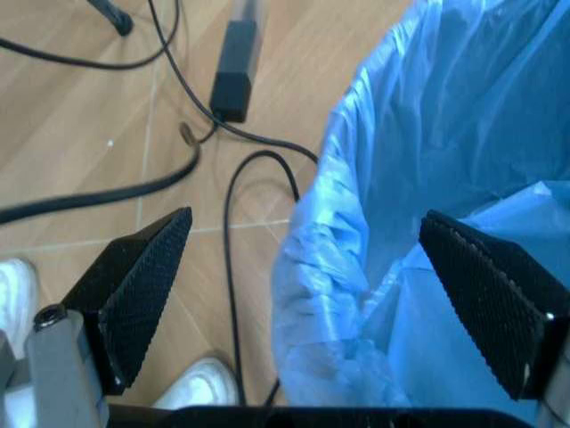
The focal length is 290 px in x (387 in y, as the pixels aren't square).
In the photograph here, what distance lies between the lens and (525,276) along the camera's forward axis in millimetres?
79

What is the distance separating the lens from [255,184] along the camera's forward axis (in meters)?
0.419

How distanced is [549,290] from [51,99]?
0.708m

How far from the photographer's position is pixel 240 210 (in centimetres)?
41.2

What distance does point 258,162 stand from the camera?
16.79 inches

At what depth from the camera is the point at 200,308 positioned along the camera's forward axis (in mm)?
386

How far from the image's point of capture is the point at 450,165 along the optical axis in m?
0.249

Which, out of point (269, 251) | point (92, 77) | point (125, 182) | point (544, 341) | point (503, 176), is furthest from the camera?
point (92, 77)

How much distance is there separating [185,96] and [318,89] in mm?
221

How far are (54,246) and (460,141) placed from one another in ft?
1.830

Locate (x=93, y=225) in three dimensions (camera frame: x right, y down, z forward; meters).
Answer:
(-0.299, 0.014, 0.449)

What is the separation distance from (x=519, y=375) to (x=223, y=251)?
1.169 ft

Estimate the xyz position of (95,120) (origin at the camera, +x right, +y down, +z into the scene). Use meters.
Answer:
(-0.332, -0.122, 0.503)

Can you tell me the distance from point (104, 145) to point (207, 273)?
0.863ft

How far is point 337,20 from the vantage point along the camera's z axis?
467mm

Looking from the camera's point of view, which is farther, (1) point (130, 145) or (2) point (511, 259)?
(1) point (130, 145)

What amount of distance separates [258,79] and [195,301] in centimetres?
27.4

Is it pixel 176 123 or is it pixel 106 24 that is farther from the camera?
pixel 106 24

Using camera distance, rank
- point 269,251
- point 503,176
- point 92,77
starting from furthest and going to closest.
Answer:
point 92,77 → point 269,251 → point 503,176

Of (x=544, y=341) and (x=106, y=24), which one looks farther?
(x=106, y=24)

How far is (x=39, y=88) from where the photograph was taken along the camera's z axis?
0.550 meters

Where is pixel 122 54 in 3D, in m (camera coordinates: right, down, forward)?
(-0.301, -0.220, 0.532)

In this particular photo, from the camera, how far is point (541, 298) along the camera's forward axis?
0.072m
